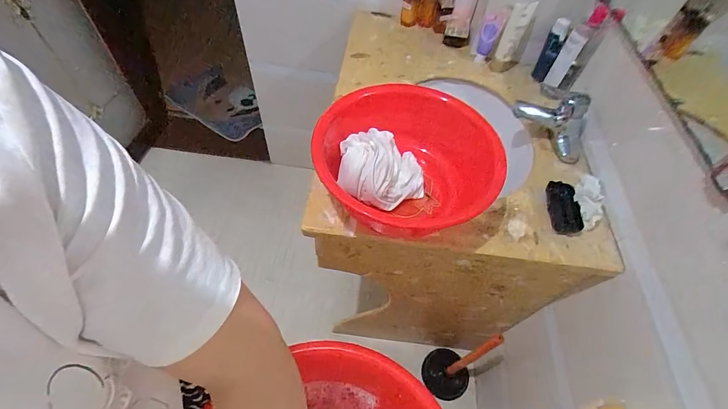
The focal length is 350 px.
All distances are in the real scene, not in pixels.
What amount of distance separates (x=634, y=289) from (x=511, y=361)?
41.7cm

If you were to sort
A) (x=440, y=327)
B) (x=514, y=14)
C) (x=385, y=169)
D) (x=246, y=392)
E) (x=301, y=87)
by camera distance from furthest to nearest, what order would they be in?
1. (x=301, y=87)
2. (x=440, y=327)
3. (x=514, y=14)
4. (x=385, y=169)
5. (x=246, y=392)

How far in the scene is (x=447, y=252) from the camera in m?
0.636

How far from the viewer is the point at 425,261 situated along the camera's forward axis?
2.321ft

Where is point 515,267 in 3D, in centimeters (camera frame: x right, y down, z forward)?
(29.4, 12.1, 67.1)

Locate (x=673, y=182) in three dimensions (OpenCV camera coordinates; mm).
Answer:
(661, -46, 740)

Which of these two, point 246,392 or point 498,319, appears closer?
point 246,392

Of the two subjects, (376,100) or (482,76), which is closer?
(376,100)

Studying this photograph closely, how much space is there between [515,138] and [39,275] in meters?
0.892

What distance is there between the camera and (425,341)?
48.76 inches

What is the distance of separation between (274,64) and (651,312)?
1.349 m

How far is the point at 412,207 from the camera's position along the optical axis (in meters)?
0.662

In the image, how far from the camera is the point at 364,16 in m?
1.016

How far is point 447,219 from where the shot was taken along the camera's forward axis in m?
0.510

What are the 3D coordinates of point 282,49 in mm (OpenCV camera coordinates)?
(-283, -540, 1202)

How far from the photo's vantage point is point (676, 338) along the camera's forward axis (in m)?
0.806

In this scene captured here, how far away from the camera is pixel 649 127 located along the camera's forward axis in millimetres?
699

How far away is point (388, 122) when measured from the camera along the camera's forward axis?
2.419ft

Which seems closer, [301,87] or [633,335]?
[633,335]

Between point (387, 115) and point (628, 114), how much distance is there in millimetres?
482

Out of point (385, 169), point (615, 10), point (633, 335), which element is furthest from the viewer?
point (633, 335)

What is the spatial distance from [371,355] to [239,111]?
1597mm

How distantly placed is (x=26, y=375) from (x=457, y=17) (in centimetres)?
105.3
